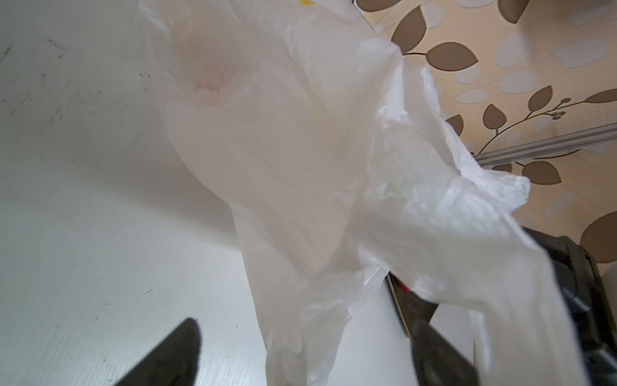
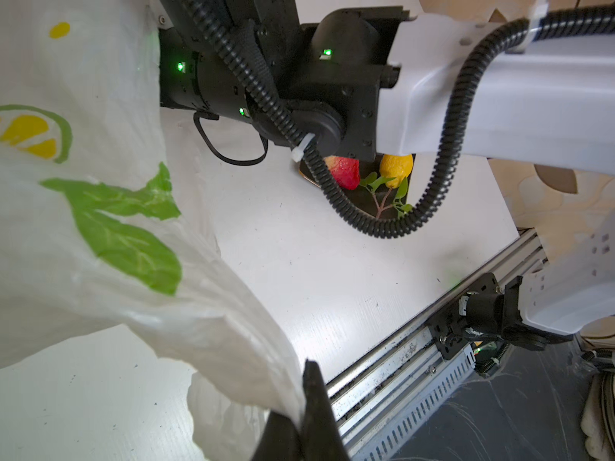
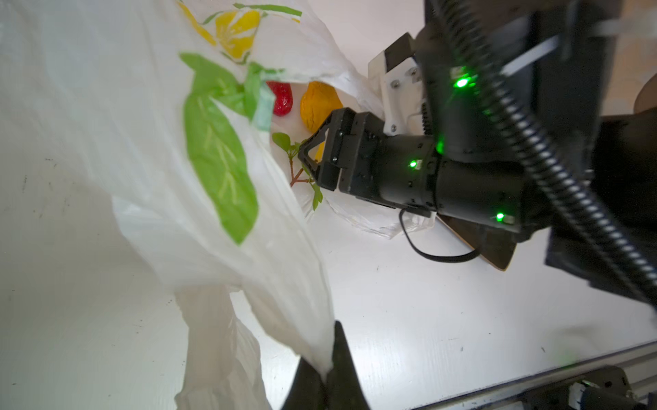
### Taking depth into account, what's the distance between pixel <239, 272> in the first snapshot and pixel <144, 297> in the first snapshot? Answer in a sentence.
A string stretched from pixel <239, 272> in the first snapshot to pixel <144, 297> in the first snapshot would measure 0.09 metres.

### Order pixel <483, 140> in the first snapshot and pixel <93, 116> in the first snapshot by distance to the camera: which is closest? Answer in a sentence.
The nearer to the camera, of pixel <483, 140> in the first snapshot and pixel <93, 116> in the first snapshot, is pixel <93, 116> in the first snapshot.

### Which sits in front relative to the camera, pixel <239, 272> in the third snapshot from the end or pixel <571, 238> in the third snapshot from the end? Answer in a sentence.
Of pixel <571, 238> in the third snapshot from the end and pixel <239, 272> in the third snapshot from the end, the one nearer the lens is pixel <239, 272> in the third snapshot from the end.

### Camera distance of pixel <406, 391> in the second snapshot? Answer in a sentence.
Pixel <406, 391> in the second snapshot sits 0.40 metres from the camera.

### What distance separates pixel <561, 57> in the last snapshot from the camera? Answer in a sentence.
The camera sees pixel <561, 57> in the last snapshot at a depth of 0.08 metres.

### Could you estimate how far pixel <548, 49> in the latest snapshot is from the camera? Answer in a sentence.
Pixel <548, 49> in the latest snapshot is at a depth of 0.08 metres.

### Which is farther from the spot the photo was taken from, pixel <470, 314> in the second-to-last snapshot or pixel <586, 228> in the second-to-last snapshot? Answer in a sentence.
Looking at pixel <470, 314> in the second-to-last snapshot and pixel <586, 228> in the second-to-last snapshot, the one further back is pixel <586, 228> in the second-to-last snapshot.

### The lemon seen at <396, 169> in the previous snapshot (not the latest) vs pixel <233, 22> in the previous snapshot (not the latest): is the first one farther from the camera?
yes

